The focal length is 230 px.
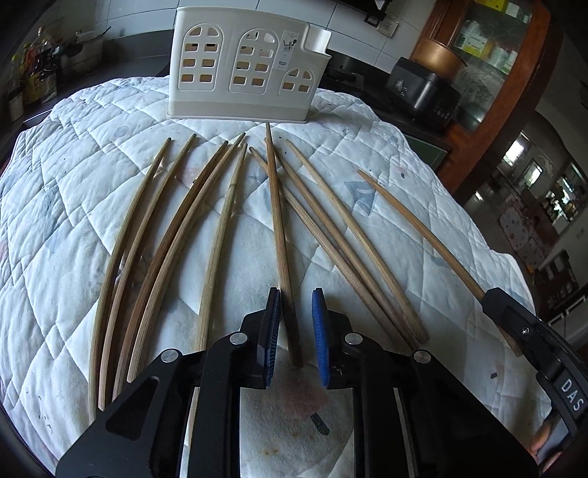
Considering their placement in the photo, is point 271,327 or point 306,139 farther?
point 306,139

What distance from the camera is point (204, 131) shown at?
21.2cm

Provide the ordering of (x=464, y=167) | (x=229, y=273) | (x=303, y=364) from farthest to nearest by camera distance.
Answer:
1. (x=464, y=167)
2. (x=229, y=273)
3. (x=303, y=364)

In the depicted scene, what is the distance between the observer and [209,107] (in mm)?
224

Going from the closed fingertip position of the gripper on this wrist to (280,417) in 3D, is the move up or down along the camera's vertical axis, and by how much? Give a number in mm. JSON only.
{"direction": "down", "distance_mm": 53}

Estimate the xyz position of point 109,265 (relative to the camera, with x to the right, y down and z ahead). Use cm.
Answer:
(-10.8, 1.6, 9.7)

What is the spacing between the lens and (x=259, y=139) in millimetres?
228

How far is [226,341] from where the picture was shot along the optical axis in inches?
3.00

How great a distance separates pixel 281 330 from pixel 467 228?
298mm

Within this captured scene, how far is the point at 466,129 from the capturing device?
72.5 centimetres

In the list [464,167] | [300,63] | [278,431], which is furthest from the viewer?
[464,167]

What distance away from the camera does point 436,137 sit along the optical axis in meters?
0.719

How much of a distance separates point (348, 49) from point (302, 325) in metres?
1.192

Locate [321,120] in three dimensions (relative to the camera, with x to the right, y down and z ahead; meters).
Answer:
(0.037, -0.180, 0.315)

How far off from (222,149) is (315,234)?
0.119 metres

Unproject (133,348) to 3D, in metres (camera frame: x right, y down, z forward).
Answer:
(-0.078, 0.053, 0.078)

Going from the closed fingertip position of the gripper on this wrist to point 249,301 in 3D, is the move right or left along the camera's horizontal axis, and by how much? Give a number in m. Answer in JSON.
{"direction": "left", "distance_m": 0.026}

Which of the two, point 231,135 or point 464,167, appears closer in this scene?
point 231,135

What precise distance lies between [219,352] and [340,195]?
0.565 ft

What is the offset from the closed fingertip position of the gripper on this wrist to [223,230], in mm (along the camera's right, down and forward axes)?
(-46, -40, 9)

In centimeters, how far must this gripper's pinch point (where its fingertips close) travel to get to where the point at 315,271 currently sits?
2.4

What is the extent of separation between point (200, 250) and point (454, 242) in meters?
0.264

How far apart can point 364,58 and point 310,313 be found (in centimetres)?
123.3

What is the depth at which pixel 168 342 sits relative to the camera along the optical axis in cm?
9.2

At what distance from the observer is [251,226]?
153 mm

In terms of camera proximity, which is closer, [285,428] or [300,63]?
[285,428]

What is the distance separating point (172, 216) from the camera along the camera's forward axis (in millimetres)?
138
